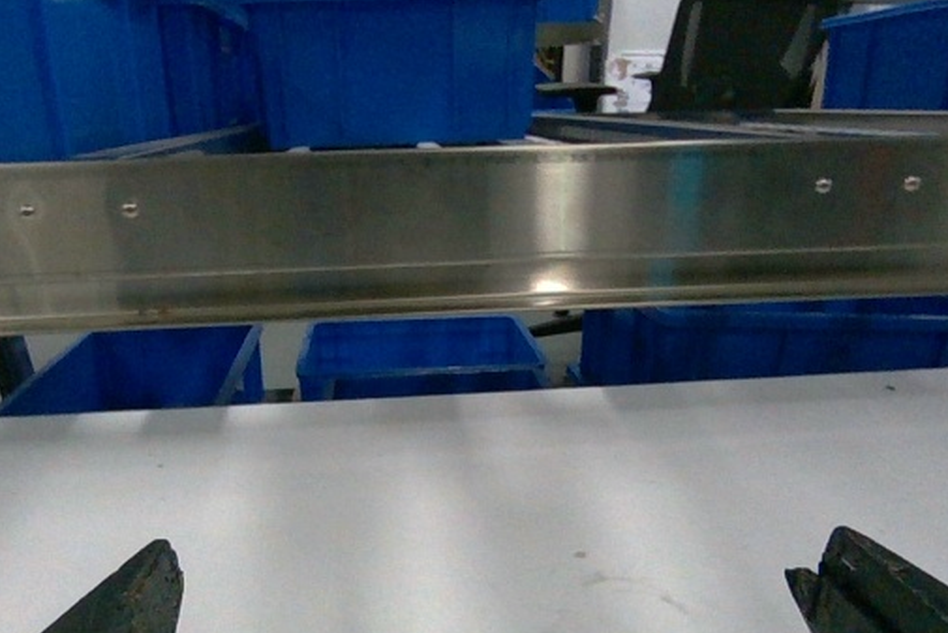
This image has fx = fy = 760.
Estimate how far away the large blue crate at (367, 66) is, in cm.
86.1
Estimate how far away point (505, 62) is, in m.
0.87
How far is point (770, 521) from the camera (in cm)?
42.7
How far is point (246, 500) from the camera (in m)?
0.45
